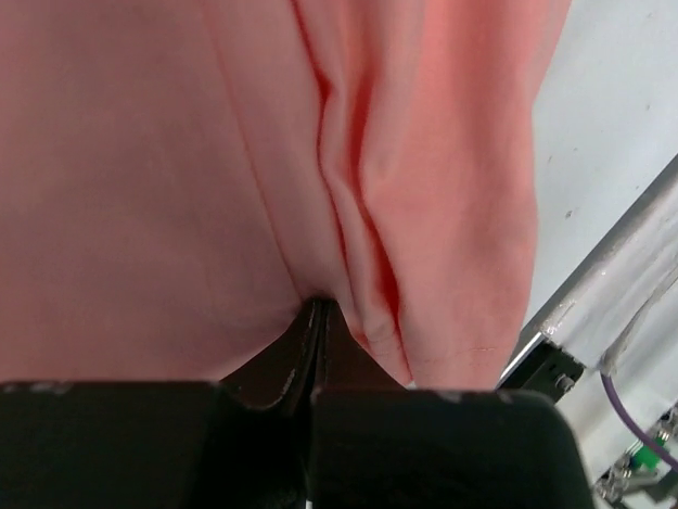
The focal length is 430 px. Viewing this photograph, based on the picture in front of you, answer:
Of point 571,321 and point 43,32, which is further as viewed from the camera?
point 571,321

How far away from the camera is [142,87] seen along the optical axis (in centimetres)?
8.8

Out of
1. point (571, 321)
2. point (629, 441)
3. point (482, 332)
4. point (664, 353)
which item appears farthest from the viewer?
point (629, 441)

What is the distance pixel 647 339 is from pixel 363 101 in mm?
389

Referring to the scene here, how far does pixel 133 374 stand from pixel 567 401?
0.339 m

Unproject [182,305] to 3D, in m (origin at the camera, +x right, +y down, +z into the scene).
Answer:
(-0.045, 0.015, 0.122)

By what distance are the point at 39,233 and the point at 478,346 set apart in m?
0.154

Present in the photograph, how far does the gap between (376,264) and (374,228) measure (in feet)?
0.041

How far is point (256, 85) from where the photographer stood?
0.326 feet

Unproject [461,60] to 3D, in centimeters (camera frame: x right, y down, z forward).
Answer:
(3.5, -5.6, 12.2)

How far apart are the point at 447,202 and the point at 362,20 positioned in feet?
0.205

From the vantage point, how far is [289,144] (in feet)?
0.362

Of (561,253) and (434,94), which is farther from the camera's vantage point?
(561,253)

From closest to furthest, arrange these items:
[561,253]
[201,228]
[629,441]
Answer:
1. [201,228]
2. [561,253]
3. [629,441]

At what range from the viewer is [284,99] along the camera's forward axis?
104 mm

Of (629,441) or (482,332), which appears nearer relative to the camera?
(482,332)

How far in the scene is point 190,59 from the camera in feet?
0.292

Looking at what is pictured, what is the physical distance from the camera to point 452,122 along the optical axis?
0.130m

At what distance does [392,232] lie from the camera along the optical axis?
0.435 feet

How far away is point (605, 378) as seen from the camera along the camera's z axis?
0.327 metres

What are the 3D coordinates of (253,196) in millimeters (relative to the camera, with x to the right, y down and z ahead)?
(-23, -15, 114)

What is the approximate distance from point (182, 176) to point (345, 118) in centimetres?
4.5

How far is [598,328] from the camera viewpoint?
0.896ft
